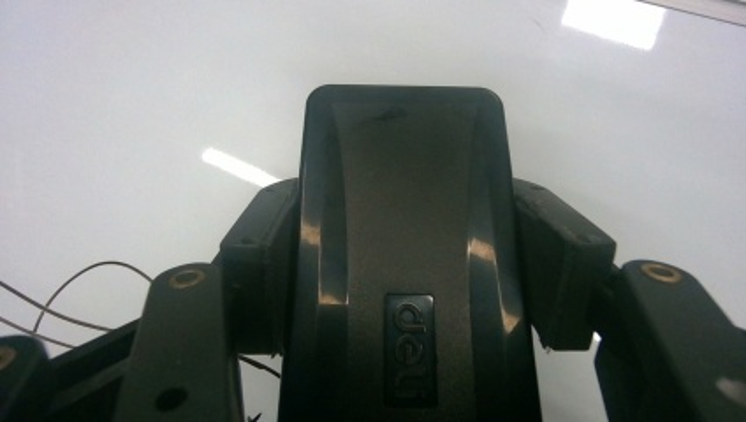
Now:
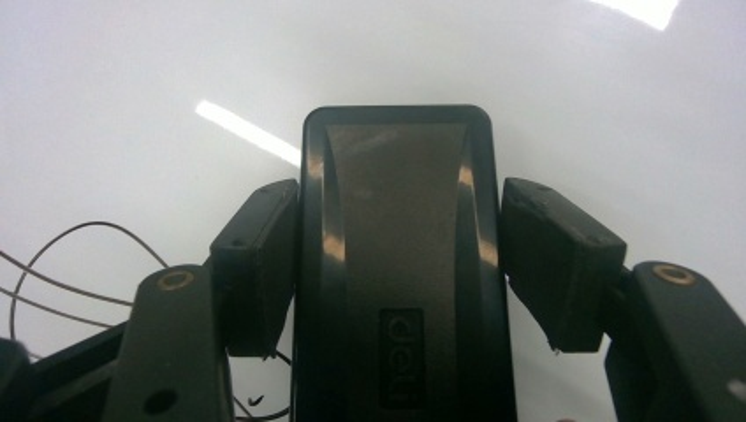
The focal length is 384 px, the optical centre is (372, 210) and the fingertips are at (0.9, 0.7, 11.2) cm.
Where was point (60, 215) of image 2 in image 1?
[75, 257]
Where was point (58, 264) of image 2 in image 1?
[74, 303]
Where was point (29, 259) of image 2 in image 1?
[46, 299]
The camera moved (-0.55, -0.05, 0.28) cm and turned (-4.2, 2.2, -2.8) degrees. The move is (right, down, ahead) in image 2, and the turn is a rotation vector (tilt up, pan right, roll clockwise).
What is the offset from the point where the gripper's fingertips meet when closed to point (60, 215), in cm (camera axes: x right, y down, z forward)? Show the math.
In image 1: (75, 257)
Lens distortion: small
Without the rotation = (75, 257) rotated by (4.2, -2.2, 2.8) degrees = (51, 214)
Shift in x = 51 - 60 = -9 px, too small to triangulate
Depth ≈ 13.2 cm
Right of the camera = (x - centre x) × depth / focal length = (60 - 372) × 13.2 / 384 = -10.7 cm
Down from the camera = (y - centre y) × depth / focal length = (215 - 210) × 13.2 / 384 = 0.2 cm
Offset = (right, down, depth) - fingertips = (-10.7, 0.2, 13.2) - (0.9, 0.7, 11.2) = (-11.6, -0.5, 2.0) cm
If I closed now, would that point be between the fingertips? no
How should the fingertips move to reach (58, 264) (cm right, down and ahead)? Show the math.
In image 1: (74, 303)
Lens distortion: small
Without the rotation = (74, 303) rotated by (4.2, -2.2, 2.8) degrees = (50, 261)
Shift in x = 50 - 58 = -8 px, too small to triangulate
Depth ≈ 12.8 cm
Right of the camera = (x - centre x) × depth / focal length = (58 - 372) × 12.8 / 384 = -10.5 cm
Down from the camera = (y - centre y) × depth / focal length = (264 - 210) × 12.8 / 384 = 1.8 cm
Offset = (right, down, depth) - fingertips = (-10.5, 1.8, 12.8) - (0.9, 0.7, 11.2) = (-11.4, 1.1, 1.6) cm
If I closed now, would that point be between the fingertips? no
